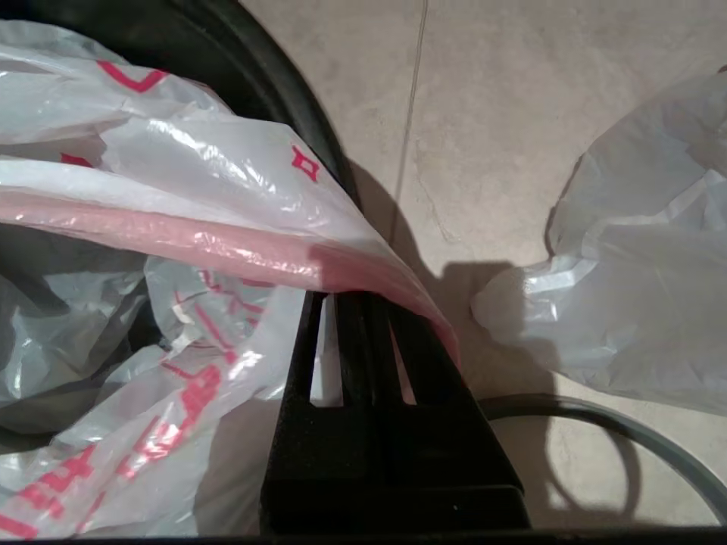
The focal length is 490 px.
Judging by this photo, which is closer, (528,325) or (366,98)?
(528,325)

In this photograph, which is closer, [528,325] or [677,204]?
[677,204]

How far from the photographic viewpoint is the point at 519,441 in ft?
1.191

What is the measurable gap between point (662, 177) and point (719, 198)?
37mm

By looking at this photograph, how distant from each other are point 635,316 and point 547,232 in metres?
0.108

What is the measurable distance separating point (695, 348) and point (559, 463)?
15.0 centimetres

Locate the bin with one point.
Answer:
(266, 71)

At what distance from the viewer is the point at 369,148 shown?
1.335 feet

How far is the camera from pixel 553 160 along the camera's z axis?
0.380 metres

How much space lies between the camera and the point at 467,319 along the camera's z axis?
378 millimetres

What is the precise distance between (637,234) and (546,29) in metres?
0.201

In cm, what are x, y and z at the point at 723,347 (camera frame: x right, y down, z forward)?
(15.9, 3.3, 23.1)

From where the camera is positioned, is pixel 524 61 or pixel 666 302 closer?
pixel 666 302

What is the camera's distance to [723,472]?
34.1cm

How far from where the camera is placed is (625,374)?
289 mm

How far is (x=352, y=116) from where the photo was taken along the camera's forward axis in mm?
412

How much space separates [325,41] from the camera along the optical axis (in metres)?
0.422

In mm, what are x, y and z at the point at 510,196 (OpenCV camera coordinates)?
(111, -58, 383)
